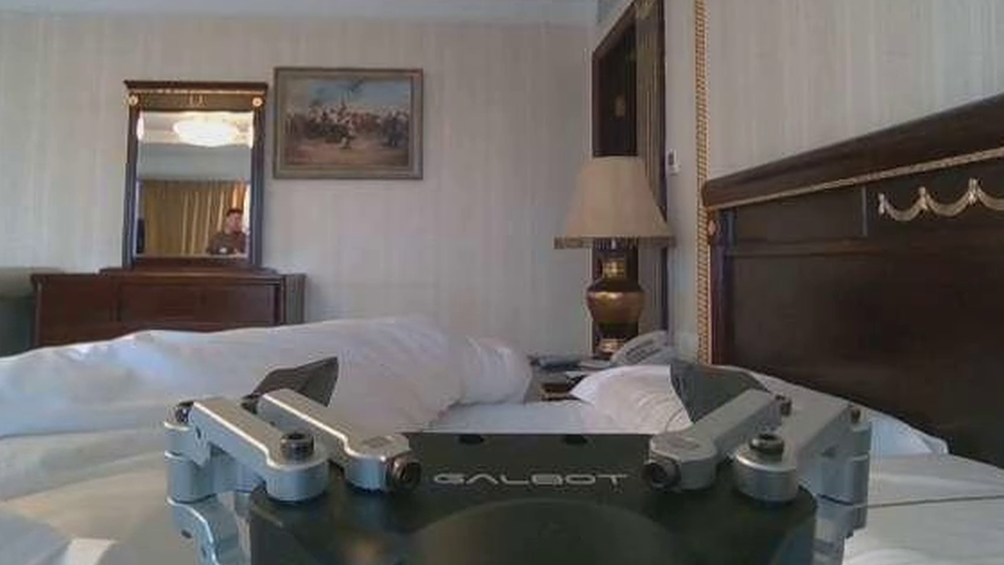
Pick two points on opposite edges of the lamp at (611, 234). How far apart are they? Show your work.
Real span ≈ 54.5 cm
Edge pixels: (585, 163), (640, 313)
Apparent span = √((640 - 585)² + (313 - 163)²) = 160 px
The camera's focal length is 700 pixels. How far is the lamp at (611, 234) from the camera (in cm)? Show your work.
Distance from the camera = focal length × real span / apparent span = 700 × 54.5 / 160 = 238.4 cm
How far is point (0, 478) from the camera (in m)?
0.642
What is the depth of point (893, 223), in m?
1.201
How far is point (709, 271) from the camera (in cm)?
208.3
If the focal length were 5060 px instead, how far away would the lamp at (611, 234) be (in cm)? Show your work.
Distance from the camera = focal length × real span / apparent span = 5060 × 54.5 / 160 = 1723.6 cm
